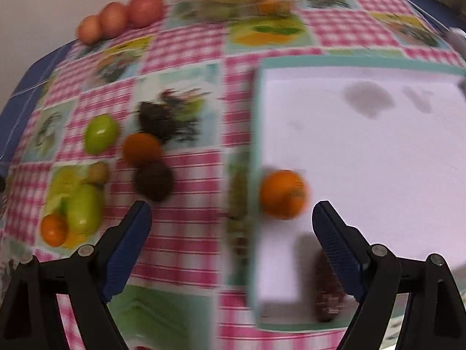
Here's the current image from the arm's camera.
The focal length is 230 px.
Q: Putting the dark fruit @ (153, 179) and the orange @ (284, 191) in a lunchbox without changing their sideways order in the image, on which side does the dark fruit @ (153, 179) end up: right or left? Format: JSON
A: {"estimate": "left"}
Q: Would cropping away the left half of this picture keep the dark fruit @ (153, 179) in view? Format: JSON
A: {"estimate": "no"}
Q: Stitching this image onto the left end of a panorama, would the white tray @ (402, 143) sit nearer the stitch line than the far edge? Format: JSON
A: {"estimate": "yes"}
